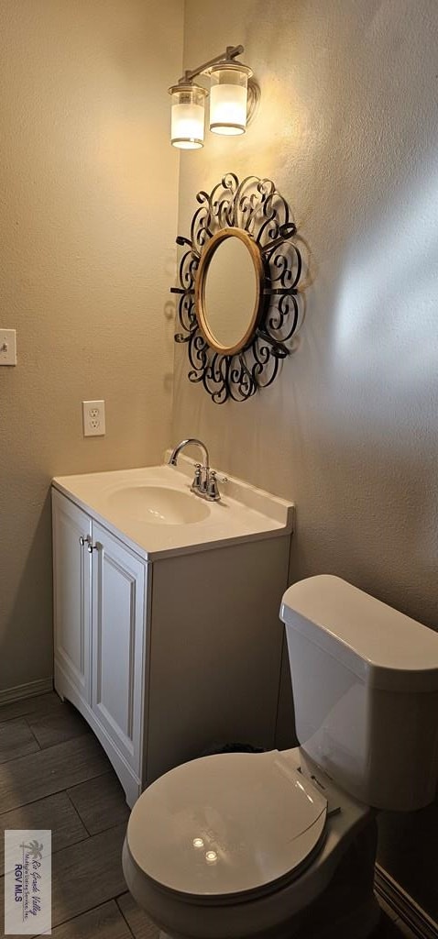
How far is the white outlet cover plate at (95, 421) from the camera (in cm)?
214.1
